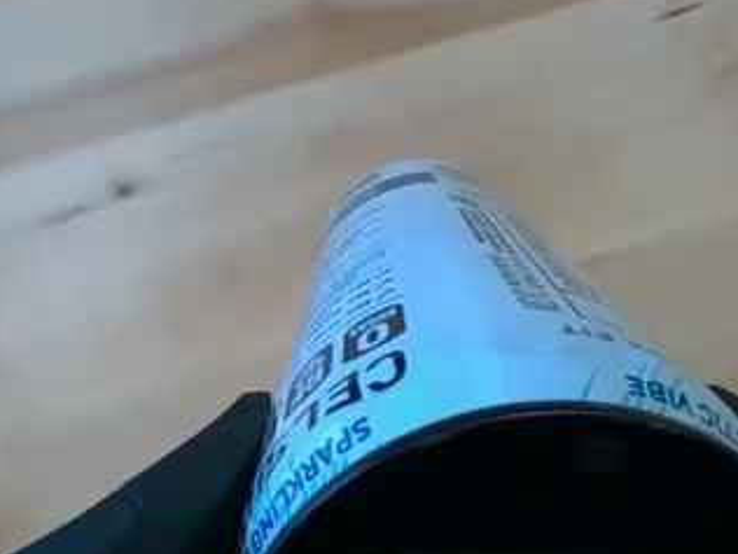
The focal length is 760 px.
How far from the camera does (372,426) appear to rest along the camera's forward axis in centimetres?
6.8

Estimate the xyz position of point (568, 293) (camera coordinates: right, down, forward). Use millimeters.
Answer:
(25, 2, 95)

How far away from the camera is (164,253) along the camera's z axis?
0.270m

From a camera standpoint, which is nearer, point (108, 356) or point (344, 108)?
point (344, 108)

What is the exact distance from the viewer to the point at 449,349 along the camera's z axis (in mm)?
75

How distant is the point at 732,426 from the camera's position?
0.070m

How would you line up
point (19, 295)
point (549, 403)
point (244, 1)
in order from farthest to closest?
point (19, 295)
point (244, 1)
point (549, 403)

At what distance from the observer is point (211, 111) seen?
0.845ft

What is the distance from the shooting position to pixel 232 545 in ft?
0.254

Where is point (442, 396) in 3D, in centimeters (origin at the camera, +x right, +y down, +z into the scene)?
(0.7, 1.1, 6.7)

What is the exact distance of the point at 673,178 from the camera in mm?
268

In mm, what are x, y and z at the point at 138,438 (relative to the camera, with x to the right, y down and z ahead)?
(-87, 61, 289)

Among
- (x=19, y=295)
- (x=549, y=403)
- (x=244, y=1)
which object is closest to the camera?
(x=549, y=403)

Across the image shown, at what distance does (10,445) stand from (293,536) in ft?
0.854

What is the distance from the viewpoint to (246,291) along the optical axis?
0.901 ft

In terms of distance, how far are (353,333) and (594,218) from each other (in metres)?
0.201

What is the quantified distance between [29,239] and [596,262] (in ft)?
0.661

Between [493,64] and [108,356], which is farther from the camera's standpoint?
[108,356]

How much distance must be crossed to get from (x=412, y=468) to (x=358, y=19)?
213 mm

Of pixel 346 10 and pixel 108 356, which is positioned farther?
pixel 108 356

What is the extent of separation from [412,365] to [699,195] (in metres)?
0.230

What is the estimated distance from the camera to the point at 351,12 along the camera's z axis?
0.251m

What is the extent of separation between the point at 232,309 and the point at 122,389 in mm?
52
